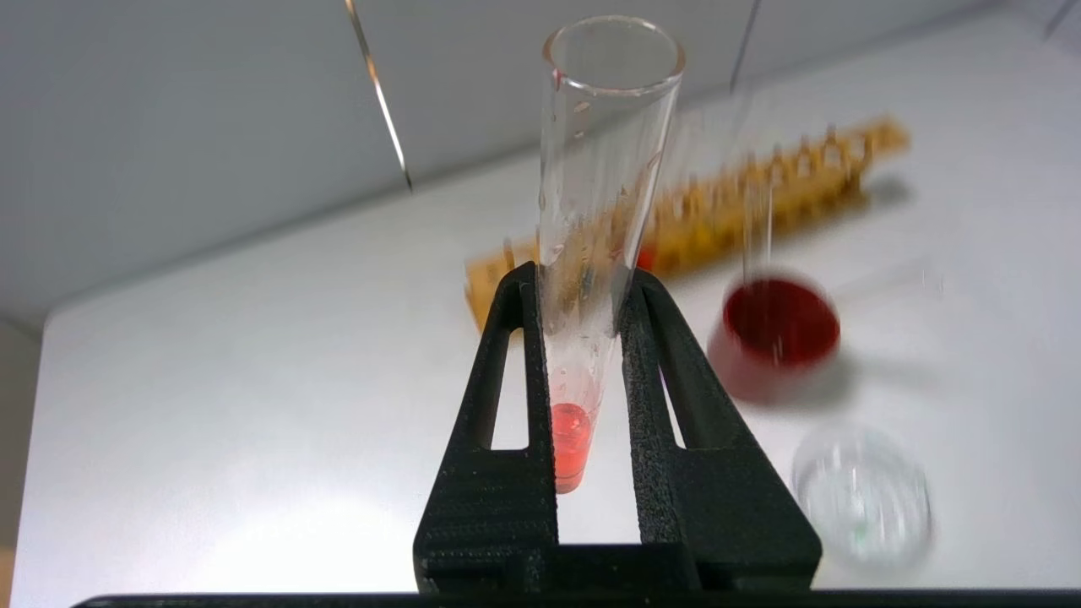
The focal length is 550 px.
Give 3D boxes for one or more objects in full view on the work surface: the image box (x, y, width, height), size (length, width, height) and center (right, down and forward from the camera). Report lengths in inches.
- red cup: [708, 275, 132, 129]; [3.4, 3.1, 3.4]; [7.0, 1.3, 16.9] in

